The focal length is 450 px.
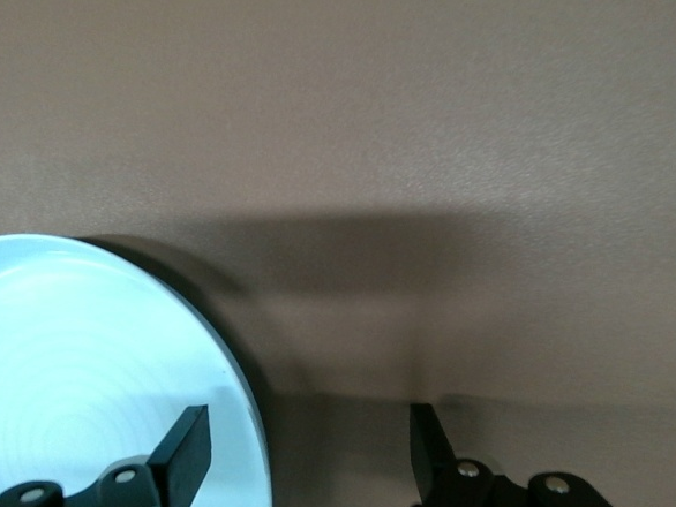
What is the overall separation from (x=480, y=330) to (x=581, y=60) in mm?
91

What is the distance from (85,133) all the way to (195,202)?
0.054 metres

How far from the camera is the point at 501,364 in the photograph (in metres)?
0.150

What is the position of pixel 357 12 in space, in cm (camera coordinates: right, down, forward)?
(0.6, -8.1, 15.0)

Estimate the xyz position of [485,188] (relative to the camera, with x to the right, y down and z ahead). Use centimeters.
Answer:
(4.8, -2.1, 14.6)

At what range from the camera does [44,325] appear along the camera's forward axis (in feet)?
0.572

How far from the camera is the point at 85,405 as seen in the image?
0.574ft

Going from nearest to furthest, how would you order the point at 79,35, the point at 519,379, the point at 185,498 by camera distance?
the point at 185,498 < the point at 519,379 < the point at 79,35

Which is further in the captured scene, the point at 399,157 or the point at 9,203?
the point at 9,203

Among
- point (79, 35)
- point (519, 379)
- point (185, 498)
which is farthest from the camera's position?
point (79, 35)

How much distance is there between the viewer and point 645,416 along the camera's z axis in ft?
0.463

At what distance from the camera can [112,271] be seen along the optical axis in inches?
6.48

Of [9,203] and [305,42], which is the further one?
[9,203]

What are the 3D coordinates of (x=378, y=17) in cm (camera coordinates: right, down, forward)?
(1.4, -7.9, 14.9)

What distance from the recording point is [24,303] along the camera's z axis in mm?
175

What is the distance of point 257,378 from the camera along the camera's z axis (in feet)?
0.552

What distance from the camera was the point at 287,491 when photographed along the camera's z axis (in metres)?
0.169

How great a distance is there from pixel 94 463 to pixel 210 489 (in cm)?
5.1

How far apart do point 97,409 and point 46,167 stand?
3.91 inches

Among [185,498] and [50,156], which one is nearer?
[185,498]

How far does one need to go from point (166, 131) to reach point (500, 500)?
0.523ft

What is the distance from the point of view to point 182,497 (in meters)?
0.126

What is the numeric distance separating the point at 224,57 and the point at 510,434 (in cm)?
16.7
